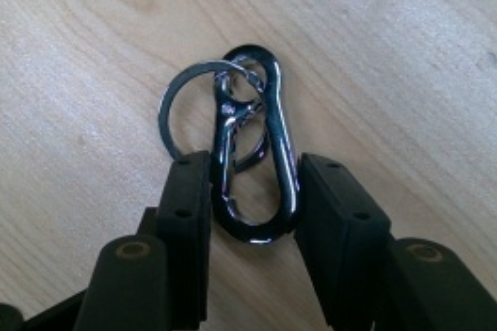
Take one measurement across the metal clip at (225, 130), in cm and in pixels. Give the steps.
Real size: about 4.3 cm
Edges: (214, 60), (242, 240)
Size in pixels = sqrt((242 - 214)^2 + (240 - 60)^2) = 182 px
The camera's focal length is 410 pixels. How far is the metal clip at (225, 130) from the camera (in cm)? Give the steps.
Distance from the camera = focal length * real size / size in pixels = 410 * 4.3 / 182 = 9.7 cm
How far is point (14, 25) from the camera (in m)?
0.111
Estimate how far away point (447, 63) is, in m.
0.102
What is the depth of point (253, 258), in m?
0.112
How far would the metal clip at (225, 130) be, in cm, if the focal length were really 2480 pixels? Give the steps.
Distance from the camera = focal length * real size / size in pixels = 2480 * 4.3 / 182 = 58.6 cm
